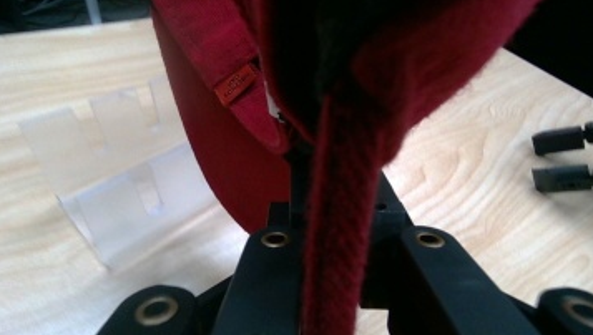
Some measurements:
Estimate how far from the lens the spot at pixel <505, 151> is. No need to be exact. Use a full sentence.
The range from the camera to the spot at pixel <505, 151> is 36 cm.
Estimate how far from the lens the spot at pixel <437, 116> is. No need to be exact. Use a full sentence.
The range from the camera to the spot at pixel <437, 116> is 38 cm.
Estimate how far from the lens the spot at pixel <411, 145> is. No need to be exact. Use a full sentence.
The range from the camera to the spot at pixel <411, 145> is 34 cm.
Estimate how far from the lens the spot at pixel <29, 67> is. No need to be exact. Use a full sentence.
The range from the camera to the spot at pixel <29, 67> is 33 cm.
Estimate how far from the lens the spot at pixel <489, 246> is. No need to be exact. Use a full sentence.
The range from the camera to the spot at pixel <489, 246> is 27 cm.
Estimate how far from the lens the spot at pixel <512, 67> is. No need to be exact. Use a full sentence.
The range from the camera to the spot at pixel <512, 67> is 49 cm.
